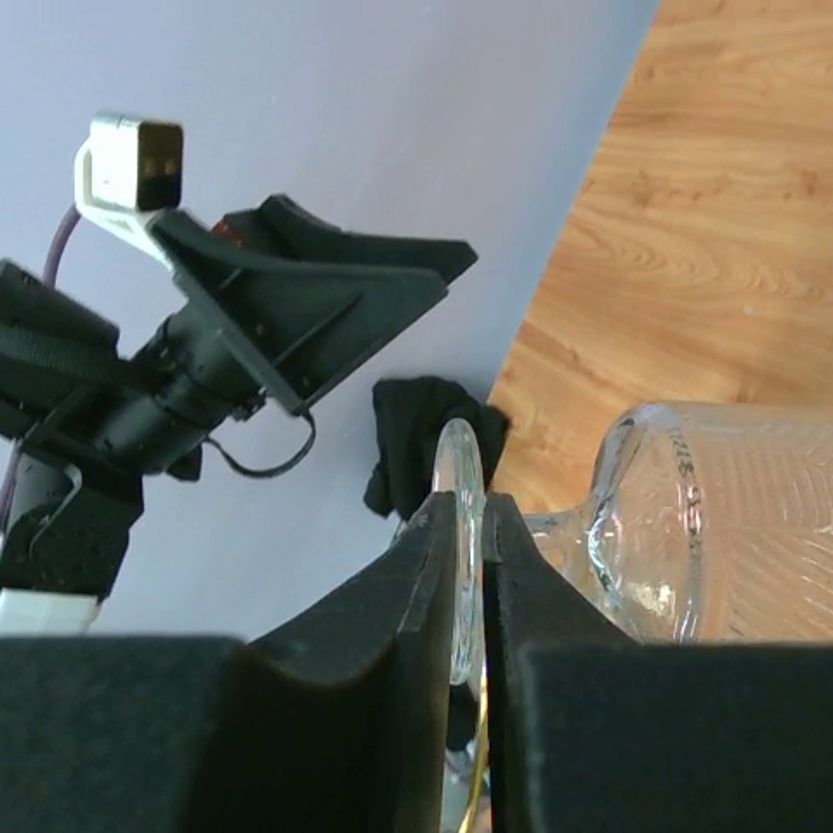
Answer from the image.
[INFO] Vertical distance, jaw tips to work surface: 390 mm
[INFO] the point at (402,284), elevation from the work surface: 339 mm
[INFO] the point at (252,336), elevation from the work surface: 384 mm
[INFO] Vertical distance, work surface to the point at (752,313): 0 mm
